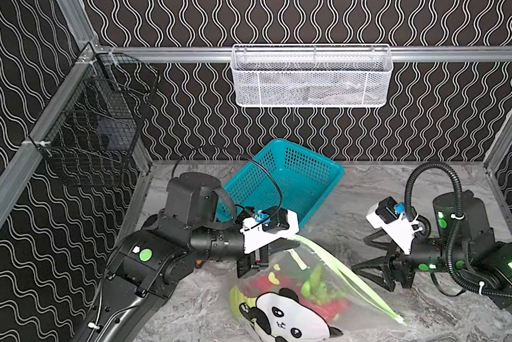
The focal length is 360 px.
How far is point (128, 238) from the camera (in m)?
0.457
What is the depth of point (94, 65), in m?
0.910
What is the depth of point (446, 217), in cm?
52.8
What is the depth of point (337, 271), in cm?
62.3
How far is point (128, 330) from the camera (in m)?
0.426
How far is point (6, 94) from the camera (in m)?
0.672
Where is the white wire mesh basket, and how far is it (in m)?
(312, 76), 1.043 m
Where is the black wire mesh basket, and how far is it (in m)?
(89, 138), 0.955 m
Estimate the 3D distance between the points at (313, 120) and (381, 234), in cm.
58.8
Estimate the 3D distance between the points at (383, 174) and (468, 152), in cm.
30.7
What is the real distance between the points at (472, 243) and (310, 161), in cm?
67.4
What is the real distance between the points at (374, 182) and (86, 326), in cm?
93.1
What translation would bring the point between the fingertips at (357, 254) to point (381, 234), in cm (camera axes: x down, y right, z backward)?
-3.9, 4.2, 0.6
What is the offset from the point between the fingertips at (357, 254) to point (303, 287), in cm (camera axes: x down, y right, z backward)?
5.7, -10.1, 1.6
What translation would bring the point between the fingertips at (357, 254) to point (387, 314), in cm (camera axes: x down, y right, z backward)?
10.7, 5.3, 1.3
